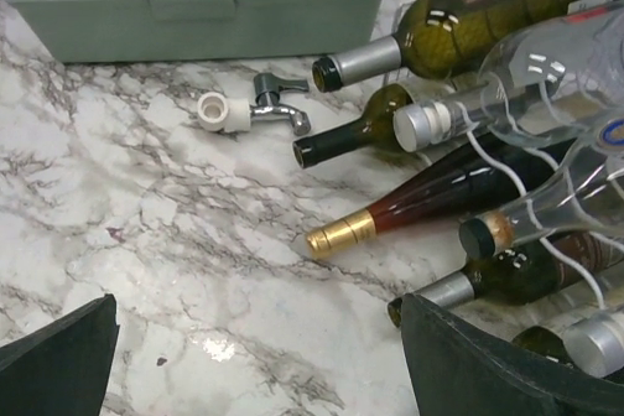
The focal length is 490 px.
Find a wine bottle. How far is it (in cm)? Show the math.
Pixel: (567, 69)
Endpoints: (522, 31), (556, 141)
Size in pixels = √((556 − 522)² + (141 − 31)²) = 115 px
Actual size ≈ 8.6 cm
Depth = focal length × actual size / size in pixels = 490 × 8.6 / 115 = 36.6 cm
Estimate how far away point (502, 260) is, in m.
0.411
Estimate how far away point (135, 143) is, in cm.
56.0
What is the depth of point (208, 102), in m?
0.517
